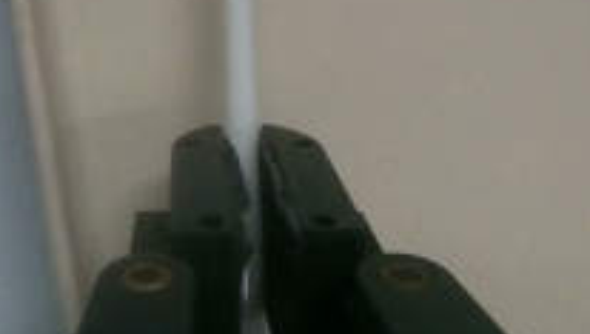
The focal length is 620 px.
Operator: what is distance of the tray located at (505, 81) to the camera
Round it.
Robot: 16 cm
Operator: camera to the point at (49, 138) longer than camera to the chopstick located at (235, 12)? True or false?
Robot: false
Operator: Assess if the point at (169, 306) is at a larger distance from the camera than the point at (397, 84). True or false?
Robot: false
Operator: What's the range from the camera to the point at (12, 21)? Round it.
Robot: 11 cm
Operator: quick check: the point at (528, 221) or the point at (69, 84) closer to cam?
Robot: the point at (69, 84)
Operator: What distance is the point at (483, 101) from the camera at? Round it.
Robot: 15 cm
